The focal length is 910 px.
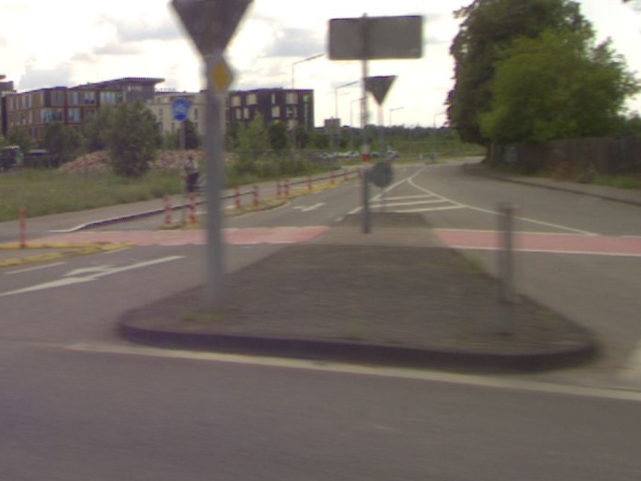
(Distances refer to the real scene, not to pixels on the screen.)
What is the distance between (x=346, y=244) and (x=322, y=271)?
467 cm

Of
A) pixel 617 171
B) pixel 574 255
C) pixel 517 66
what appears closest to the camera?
pixel 574 255

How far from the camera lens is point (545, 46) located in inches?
2322

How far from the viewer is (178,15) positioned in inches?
339

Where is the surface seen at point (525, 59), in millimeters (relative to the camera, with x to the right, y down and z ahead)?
(11714, -10436, 58760)

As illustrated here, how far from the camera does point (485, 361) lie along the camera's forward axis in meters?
7.24

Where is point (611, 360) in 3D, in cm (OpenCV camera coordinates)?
(214, 87, 783)

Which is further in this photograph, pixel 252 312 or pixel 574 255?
pixel 574 255

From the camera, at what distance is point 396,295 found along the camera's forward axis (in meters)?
9.94

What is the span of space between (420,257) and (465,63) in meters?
68.8

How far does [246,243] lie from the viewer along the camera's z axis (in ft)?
56.8

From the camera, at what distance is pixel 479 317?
8.68 metres

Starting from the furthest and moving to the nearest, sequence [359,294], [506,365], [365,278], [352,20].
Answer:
1. [352,20]
2. [365,278]
3. [359,294]
4. [506,365]

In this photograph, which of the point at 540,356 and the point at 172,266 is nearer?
the point at 540,356

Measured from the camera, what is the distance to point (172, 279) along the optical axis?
40.1 feet

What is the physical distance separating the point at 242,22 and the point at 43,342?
342 centimetres

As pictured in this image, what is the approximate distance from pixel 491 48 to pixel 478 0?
15859mm

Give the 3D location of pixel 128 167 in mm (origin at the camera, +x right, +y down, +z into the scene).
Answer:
(-11654, -4275, 54893)

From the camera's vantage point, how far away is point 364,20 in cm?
1871

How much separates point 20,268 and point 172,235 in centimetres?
645

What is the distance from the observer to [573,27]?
68.4 meters

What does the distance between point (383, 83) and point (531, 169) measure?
39140 millimetres

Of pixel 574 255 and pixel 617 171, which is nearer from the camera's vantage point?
pixel 574 255
